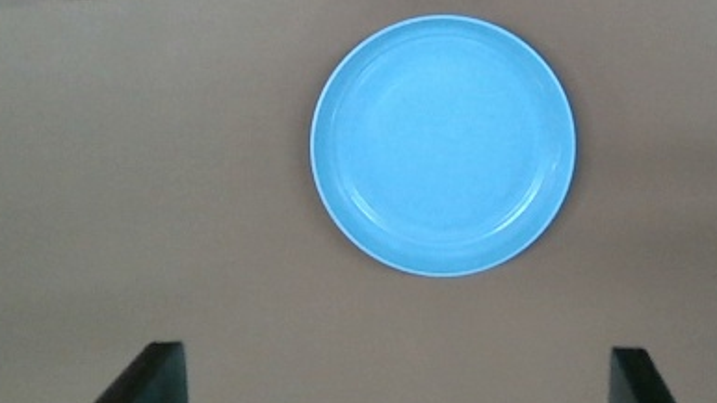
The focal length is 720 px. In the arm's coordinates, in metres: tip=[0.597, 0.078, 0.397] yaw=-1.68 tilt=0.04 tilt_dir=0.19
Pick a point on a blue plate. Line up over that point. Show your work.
Blue plate: pixel (441, 129)
Going straight down, the gripper lands at: (440, 142)
Offset right in the image ≈ 0.001 m
Offset up in the image ≈ 0.010 m
Image right, in the arm's axes = (cos(yaw), sin(yaw)) = (cos(-1.68), sin(-1.68)) = (-0.109, -0.994)
Image up, in the arm's axes = (-sin(yaw), cos(yaw)) = (0.994, -0.109)
Move = offset right × image right + offset up × image up = 0.001 × (-0.109, -0.994) + 0.010 × (0.994, -0.109) = (0.010, -0.002) m
New position = tip + move = (0.597, 0.078) + (0.010, -0.002) = (0.607, 0.076) m
Distance to move = √(0.010² + (-0.002)²) = 0.010 m
Lined up already (within 0.02 m)? 0.010 < 0.02, so yes
